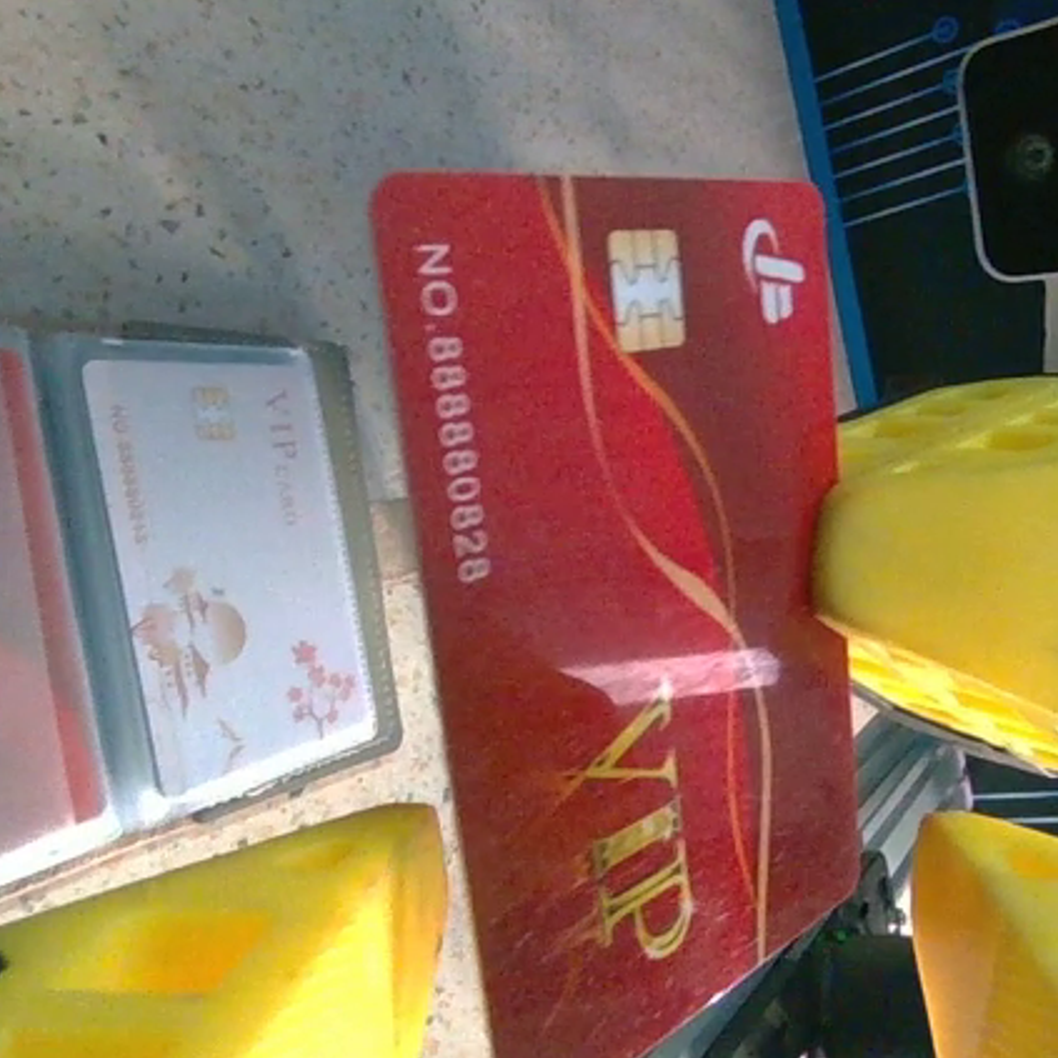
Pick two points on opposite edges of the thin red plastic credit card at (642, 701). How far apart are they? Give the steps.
Physical size ≈ 8.5 cm
Edges: (592, 177), (675, 1031)
Apparent size = √((675 - 592)² + (1031 - 177)²) = 858 px
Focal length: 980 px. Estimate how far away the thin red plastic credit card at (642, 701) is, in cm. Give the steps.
Depth = focal length × physical size / apparent size = 980 × 8.5 / 858 = 9.7 cm
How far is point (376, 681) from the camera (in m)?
0.236
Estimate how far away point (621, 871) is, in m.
0.094
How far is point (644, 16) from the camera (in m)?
0.456
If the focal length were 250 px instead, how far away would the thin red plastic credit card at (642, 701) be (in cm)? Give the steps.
Depth = focal length × physical size / apparent size = 250 × 8.5 / 858 = 2.5 cm
